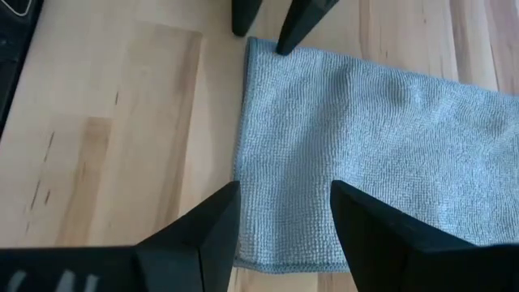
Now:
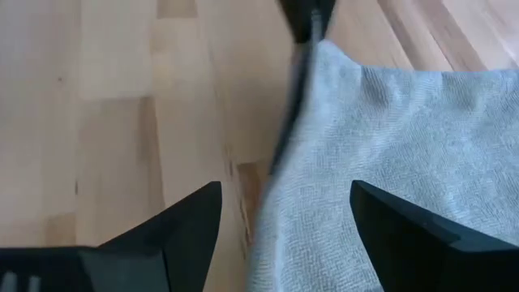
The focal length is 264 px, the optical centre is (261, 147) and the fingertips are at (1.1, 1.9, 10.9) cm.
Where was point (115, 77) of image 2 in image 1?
[172, 5]
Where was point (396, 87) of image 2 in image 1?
[418, 90]
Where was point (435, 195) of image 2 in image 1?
[431, 202]
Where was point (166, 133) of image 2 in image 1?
[205, 73]
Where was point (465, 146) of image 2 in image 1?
[476, 167]
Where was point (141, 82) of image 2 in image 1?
[194, 17]
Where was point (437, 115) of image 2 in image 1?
[462, 130]
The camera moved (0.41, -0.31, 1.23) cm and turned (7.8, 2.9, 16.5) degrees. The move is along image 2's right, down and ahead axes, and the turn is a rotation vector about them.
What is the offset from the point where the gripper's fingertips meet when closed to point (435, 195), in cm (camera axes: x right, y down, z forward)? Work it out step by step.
In image 1: (431, 202)
Lens distortion: small
With the camera's turn undone = (431, 202) rotated by (-7.8, -2.9, -16.5) degrees = (430, 189)
Shift in y = 189 - 195 = -6 px, too small to triangulate
Depth: about 18.5 cm
Right of the camera: about 12.4 cm
Down from the camera: about 3.4 cm
From the fingertips = (right, down, depth) - fingertips = (12.4, 3.4, 18.5) - (1.1, 1.9, 10.9) = (11.3, 1.5, 7.6) cm
Between the fingers? no
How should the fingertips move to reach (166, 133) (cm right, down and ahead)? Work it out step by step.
In image 1: (205, 73)
Lens distortion: small
With the camera's turn undone = (205, 73) rotated by (-7.8, -2.9, -16.5) degrees = (179, 130)
Shift in x = 179 - 166 = 13 px
Pixels from centre = 179 - 261 = -82 px
Depth = (focal length * move right - pixels from centre * move ahead) / shift = (264 * 0.41 - (-82) * 1.23) / 13 = (108.24 - (-100.86)) / 13 = 209.1 / 13 = 16.1 cm
Right of the camera = (x - centre x) * depth / focal length = (166 - 261) * 16.1 / 264 = -5.8 cm
Down from the camera = (y - centre y) * depth / focal length = (133 - 147) * 16.1 / 264 = -0.9 cm
From the fingertips = (right, down, depth) - fingertips = (-5.8, -0.9, 16.1) - (1.1, 1.9, 10.9) = (-6.9, -2.8, 5.2) cm
Between the fingers? no
